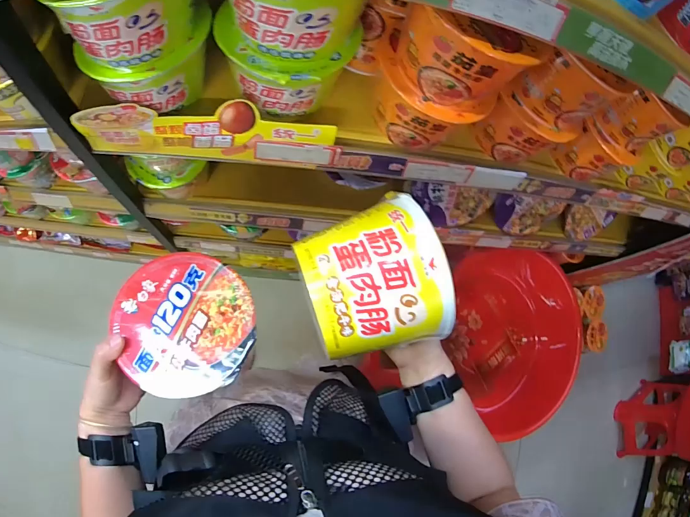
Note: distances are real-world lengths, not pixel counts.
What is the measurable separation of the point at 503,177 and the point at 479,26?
27.5 cm

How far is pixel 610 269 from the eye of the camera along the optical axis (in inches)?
42.87

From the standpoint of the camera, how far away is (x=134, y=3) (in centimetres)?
20.5

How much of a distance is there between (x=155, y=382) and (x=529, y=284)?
109.7 cm

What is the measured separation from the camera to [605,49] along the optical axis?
22.7 cm

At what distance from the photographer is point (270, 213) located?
2.218ft

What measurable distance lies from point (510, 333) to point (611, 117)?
0.827 metres

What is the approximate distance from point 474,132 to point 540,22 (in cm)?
24.6

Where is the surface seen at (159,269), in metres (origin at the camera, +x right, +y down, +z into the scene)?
(-0.186, 0.014, 0.362)

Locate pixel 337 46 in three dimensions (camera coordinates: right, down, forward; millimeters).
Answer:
(-2, -195, 322)

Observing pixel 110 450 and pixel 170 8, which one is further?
pixel 110 450

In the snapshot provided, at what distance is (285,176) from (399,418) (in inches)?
16.98

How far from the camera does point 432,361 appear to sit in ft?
1.408

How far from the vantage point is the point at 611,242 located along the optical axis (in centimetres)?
87.0

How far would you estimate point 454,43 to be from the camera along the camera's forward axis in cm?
25.3

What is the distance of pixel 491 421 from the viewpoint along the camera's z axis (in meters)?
0.960

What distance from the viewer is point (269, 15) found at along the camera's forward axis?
0.247m

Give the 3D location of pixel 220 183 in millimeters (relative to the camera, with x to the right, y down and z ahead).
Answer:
(-218, -131, 648)

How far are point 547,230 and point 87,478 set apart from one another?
0.923 metres
